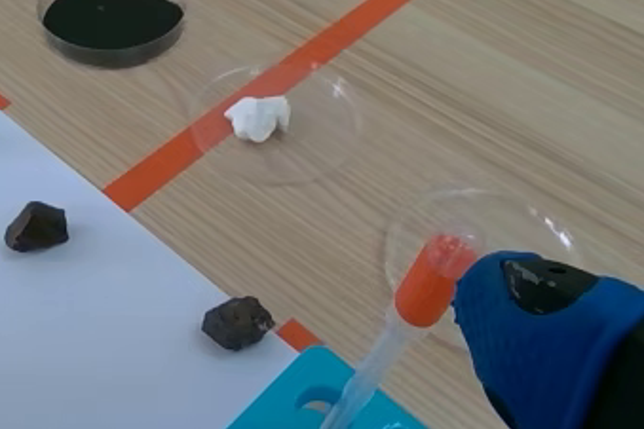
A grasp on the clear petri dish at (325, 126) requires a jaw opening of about 9.2 centimeters.
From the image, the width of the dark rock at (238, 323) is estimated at 2.5 centimeters.
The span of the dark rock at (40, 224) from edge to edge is 2.7 centimeters.
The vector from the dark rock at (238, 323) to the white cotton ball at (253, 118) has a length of 12.6 centimeters.
